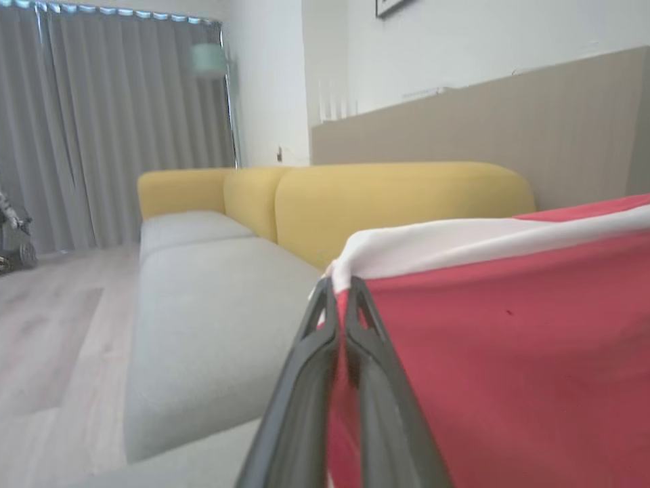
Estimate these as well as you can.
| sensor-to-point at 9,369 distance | 1.21 metres |
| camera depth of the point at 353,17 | 1.89 metres |
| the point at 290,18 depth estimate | 1.93 metres |
